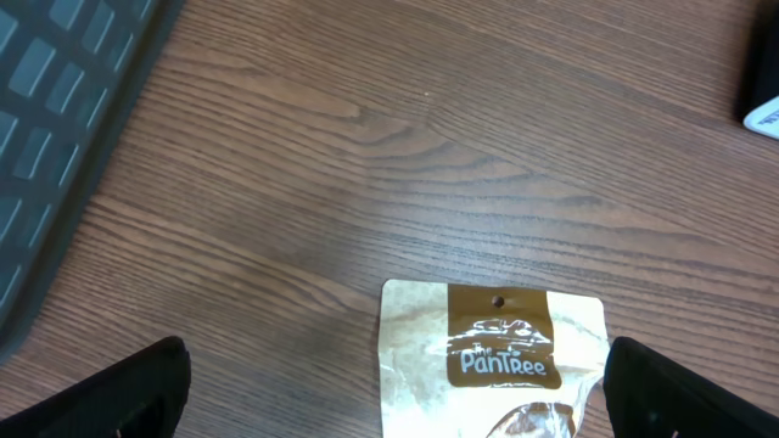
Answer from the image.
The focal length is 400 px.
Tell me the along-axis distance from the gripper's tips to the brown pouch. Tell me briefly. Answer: Approximately 11.4 centimeters.
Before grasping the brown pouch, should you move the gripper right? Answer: yes
